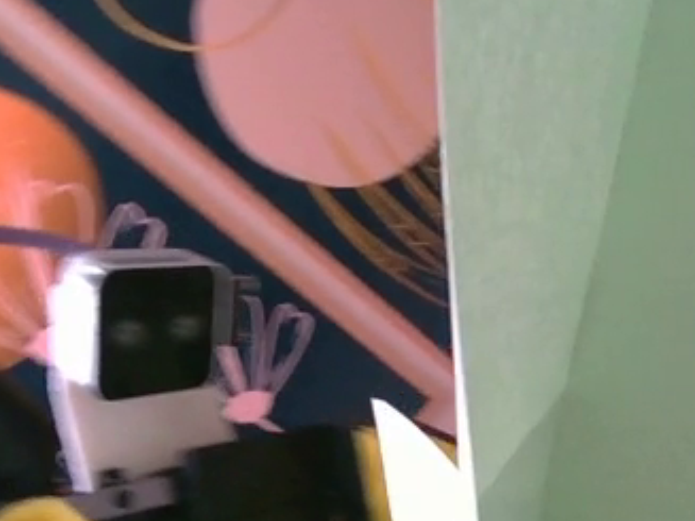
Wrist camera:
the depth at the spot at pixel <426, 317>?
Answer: About 81.5cm.
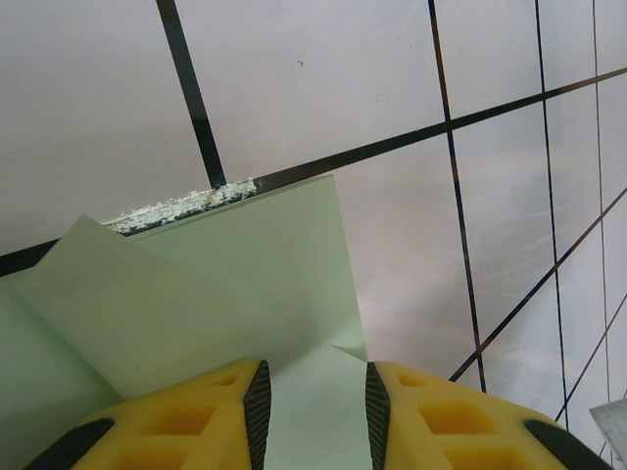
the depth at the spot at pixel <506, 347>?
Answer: About 19.3cm.
